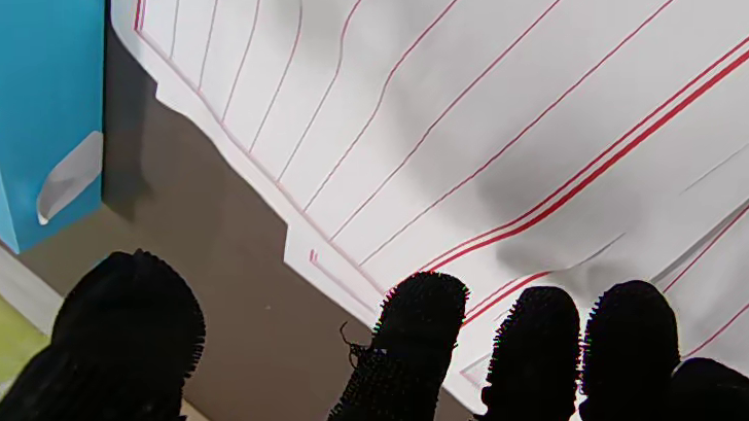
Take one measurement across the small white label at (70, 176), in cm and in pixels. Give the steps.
Physical size ≈ 4.6 cm
Edge pixels: (36, 209), (102, 147)
Size in the image = √((102 − 36)² + (209 − 147)²) = 91 px
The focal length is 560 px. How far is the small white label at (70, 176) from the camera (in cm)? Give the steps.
Depth = focal length × physical size / size in the image = 560 × 4.6 / 91 = 28.3 cm
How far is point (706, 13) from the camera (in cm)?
11.6
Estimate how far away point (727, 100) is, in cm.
12.4
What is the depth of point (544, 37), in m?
0.138
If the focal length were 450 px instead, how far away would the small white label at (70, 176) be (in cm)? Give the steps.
Depth = focal length × physical size / size in the image = 450 × 4.6 / 91 = 22.7 cm
